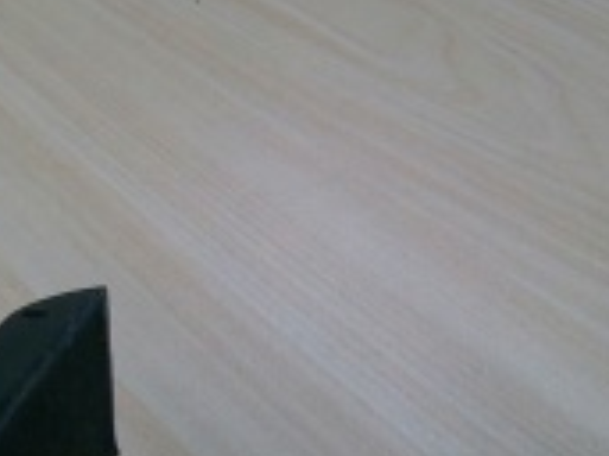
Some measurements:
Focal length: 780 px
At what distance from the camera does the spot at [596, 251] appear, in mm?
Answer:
~184 mm.
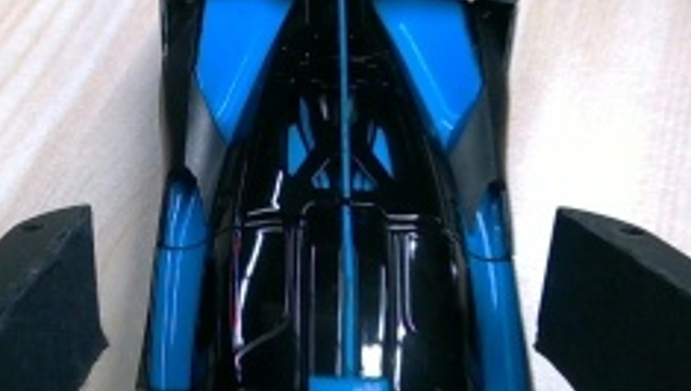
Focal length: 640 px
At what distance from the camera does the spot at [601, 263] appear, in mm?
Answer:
~81 mm.
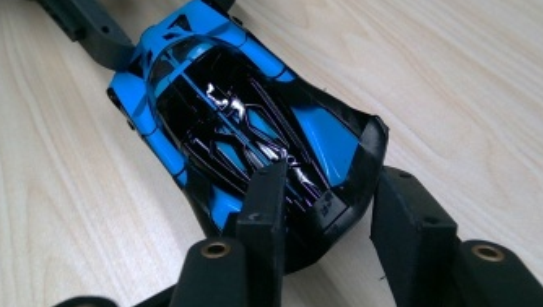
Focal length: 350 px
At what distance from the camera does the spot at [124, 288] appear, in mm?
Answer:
~138 mm.
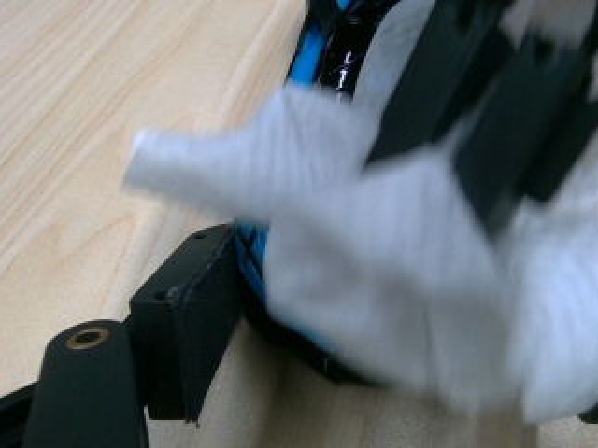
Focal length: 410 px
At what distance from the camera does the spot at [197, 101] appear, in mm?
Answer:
~151 mm.
